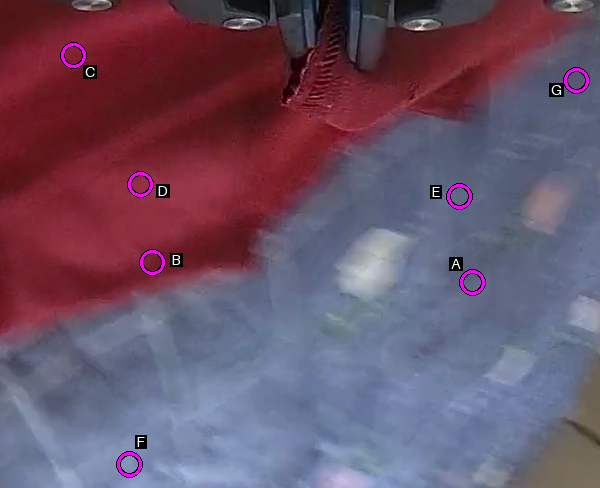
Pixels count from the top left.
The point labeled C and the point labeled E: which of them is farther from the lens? The point labeled E
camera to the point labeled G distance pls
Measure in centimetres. 48.9 cm
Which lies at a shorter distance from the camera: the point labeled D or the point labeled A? The point labeled D
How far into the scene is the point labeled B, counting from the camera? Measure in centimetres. 27.5 cm
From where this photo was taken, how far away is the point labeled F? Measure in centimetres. 34.3 cm
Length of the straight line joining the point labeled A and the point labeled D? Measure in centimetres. 36.1 cm
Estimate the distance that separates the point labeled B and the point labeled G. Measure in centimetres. 36.7 cm
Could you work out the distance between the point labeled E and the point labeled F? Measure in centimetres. 27.0 cm
